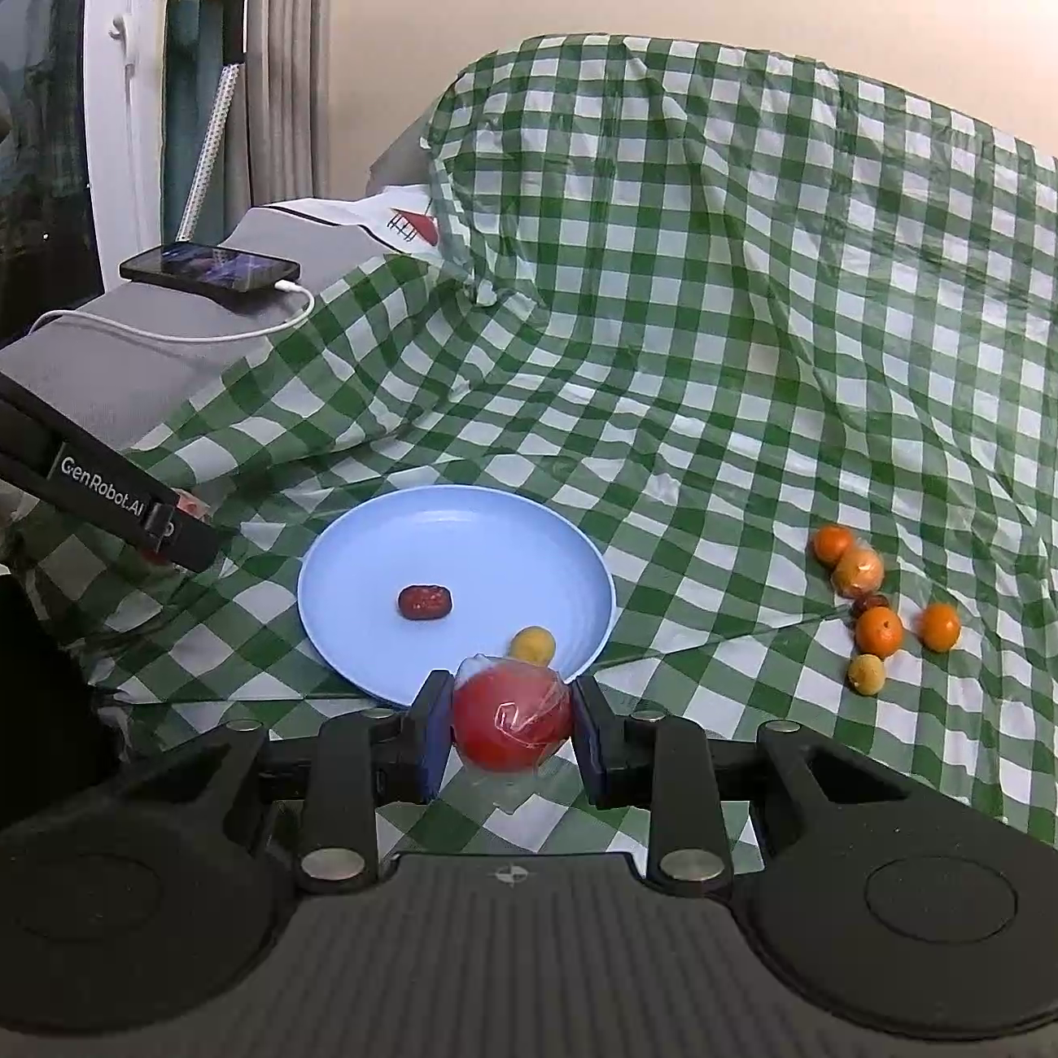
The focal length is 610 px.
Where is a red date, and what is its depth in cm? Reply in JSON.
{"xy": [426, 601], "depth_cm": 37.3}
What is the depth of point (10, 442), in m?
0.097
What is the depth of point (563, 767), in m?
0.315
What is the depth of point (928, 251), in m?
0.513
